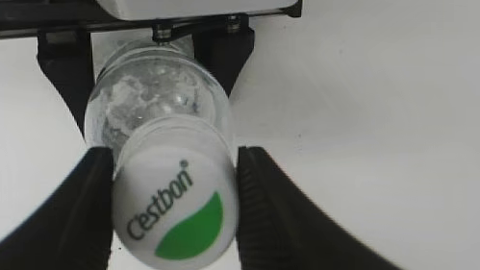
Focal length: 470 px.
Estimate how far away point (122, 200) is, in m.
0.107
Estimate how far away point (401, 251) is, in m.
0.313
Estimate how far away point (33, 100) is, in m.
0.288
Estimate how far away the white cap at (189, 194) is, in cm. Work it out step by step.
Real span ≈ 2.8 cm
Opposite edges: (113, 194), (237, 194)
Span in pixels = 237 − 113 = 124 px
Depth = focal length × real span / span in pixels = 470 × 2.8 / 124 = 10.6 cm
